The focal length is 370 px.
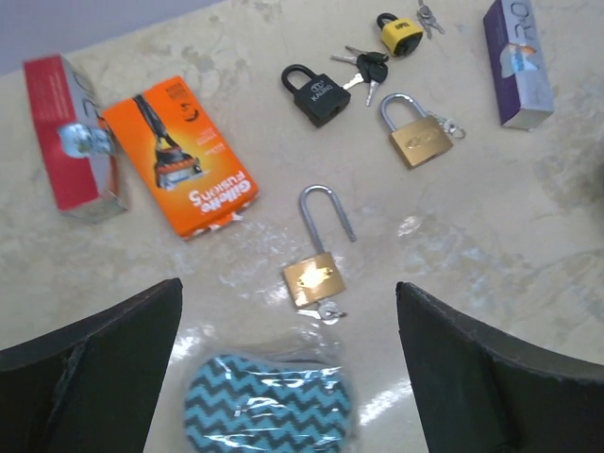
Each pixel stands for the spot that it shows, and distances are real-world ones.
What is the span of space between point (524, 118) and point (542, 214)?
127 millimetres

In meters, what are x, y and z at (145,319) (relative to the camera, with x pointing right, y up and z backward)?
(-0.051, -0.028, -0.114)

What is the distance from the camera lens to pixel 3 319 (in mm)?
361

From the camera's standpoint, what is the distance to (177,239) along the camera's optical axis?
403mm

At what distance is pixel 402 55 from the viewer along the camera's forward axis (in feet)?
1.667

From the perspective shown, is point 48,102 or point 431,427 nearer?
point 431,427

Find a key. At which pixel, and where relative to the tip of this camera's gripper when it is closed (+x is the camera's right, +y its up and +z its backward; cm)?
(326, 309), offset (2.8, -6.1, -25.0)

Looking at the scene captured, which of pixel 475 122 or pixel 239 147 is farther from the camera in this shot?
pixel 475 122

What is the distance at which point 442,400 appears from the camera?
0.331ft

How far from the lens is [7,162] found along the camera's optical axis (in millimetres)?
406

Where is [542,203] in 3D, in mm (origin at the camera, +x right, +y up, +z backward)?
(300, 33, -467)

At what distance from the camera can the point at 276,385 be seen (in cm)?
31.9

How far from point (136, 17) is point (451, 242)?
0.483 meters

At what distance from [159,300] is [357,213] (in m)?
0.332

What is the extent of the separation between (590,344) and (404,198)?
0.891ft

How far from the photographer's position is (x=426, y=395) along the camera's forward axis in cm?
11.4

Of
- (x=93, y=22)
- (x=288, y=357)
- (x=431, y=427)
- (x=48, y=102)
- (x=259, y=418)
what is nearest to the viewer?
(x=431, y=427)

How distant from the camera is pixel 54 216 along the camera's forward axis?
395 millimetres

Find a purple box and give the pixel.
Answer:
(518,60)

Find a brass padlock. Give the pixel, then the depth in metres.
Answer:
[418, 140], 0.455 metres
